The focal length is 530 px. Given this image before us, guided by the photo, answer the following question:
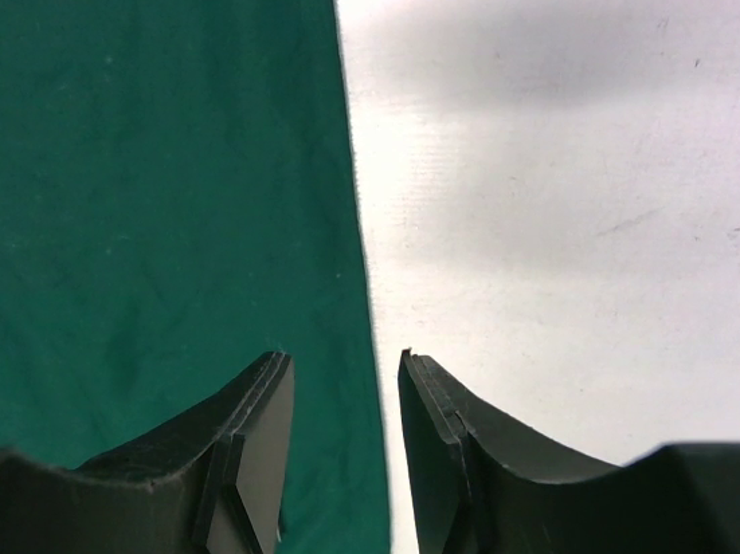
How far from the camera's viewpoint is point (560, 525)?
4.8cm

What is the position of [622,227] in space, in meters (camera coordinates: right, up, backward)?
(0.111, 0.022, -0.237)

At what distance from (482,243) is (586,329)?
0.075 m

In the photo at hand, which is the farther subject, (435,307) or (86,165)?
(435,307)

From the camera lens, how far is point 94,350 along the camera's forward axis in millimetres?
295

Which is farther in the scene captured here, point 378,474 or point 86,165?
point 378,474

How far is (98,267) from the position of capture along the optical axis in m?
0.262

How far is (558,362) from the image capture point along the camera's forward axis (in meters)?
0.283

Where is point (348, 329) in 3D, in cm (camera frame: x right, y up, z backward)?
(-1.1, -2.7, -27.5)

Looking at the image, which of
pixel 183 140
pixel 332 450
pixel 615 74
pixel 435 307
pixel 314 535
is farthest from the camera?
pixel 314 535

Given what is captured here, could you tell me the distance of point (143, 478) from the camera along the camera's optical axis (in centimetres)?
6.1

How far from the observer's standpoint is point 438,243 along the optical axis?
246 mm

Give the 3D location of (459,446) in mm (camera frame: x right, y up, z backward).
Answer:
(14, -26, -80)

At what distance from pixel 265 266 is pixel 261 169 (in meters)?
0.050

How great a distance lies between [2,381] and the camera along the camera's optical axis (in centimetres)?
31.6

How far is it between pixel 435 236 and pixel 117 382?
210mm

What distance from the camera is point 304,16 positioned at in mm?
194

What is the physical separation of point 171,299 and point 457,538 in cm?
22.8

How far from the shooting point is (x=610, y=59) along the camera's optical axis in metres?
0.199

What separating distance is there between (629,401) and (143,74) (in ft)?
0.956

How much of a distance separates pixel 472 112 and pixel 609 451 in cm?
22.6

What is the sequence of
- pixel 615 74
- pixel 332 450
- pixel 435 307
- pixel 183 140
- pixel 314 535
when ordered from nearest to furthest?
pixel 615 74 < pixel 183 140 < pixel 435 307 < pixel 332 450 < pixel 314 535

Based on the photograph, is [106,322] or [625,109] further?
[106,322]
